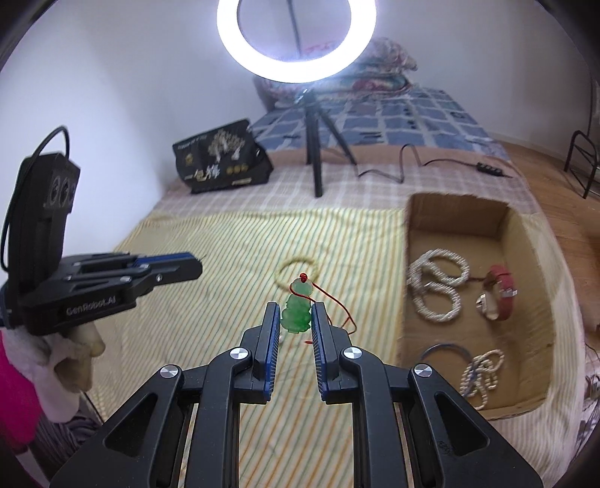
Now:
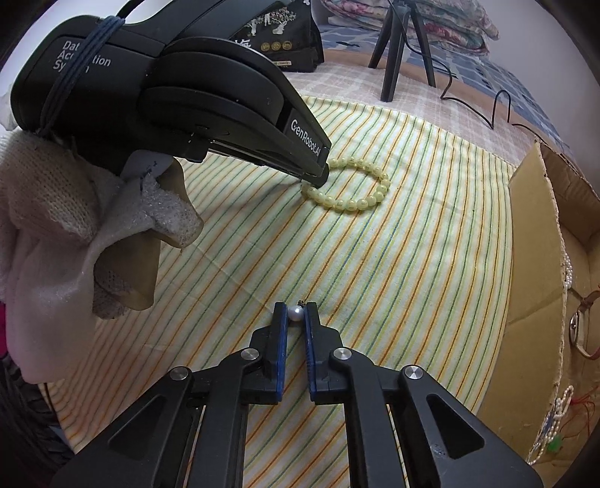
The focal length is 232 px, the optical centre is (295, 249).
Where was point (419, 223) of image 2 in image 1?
[333, 282]
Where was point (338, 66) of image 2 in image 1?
[284, 171]
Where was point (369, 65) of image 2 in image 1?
[307, 162]
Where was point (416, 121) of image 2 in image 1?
[334, 211]
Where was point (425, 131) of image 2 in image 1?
[339, 217]
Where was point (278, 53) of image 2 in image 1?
[239, 174]
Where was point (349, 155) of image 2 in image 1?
[292, 253]
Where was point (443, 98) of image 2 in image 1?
[360, 175]
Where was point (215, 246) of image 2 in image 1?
[231, 319]
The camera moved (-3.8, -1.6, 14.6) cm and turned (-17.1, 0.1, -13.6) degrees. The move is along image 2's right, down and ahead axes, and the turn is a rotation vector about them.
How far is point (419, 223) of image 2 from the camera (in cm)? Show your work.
Match in image 1: (333, 282)
Lens distortion: too large to triangulate
Depth by eye ≈ 14.2 cm
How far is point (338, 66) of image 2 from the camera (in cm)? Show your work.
Match in image 1: (284, 171)
Lens distortion: too large to triangulate
Depth by eye ≈ 29.3 cm
